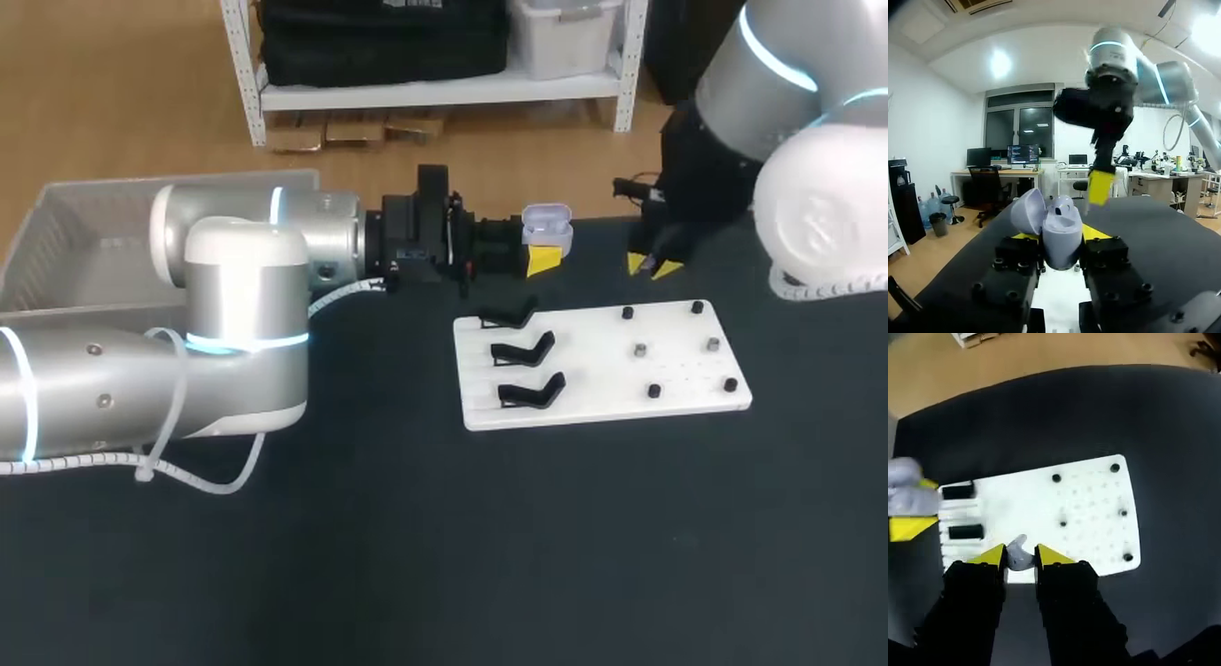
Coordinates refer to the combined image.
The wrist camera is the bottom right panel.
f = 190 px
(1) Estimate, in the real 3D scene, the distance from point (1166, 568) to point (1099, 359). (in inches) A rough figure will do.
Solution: 55
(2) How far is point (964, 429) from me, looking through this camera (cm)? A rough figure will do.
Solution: 29
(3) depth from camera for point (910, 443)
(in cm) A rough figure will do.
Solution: 30
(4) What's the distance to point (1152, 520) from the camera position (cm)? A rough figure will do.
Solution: 24
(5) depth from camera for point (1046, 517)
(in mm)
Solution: 250
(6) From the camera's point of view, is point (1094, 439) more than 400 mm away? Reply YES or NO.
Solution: NO
